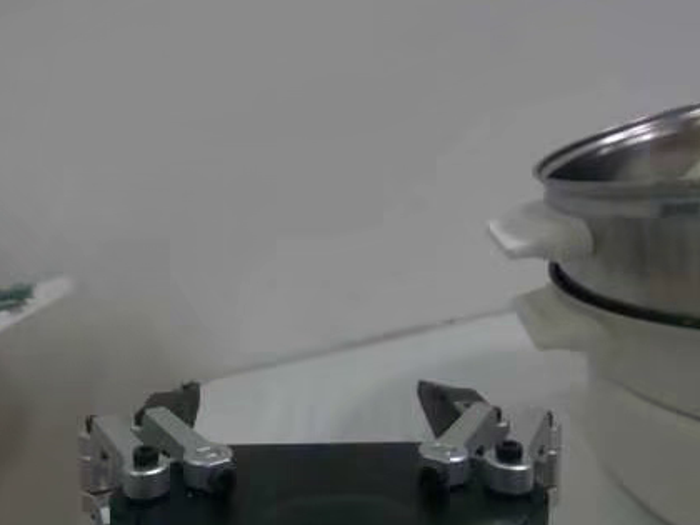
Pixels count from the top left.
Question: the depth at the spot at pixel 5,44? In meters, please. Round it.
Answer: 0.65 m or so.

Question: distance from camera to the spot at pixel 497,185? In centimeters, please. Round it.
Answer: 70 cm, roughly.

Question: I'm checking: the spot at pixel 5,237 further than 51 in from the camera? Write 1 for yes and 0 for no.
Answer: 0

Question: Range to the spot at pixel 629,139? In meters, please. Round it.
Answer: Roughly 0.46 m from the viewpoint.

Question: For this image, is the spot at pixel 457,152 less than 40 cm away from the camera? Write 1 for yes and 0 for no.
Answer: 0

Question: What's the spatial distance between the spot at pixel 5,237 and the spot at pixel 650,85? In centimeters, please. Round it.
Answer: Around 84 cm.

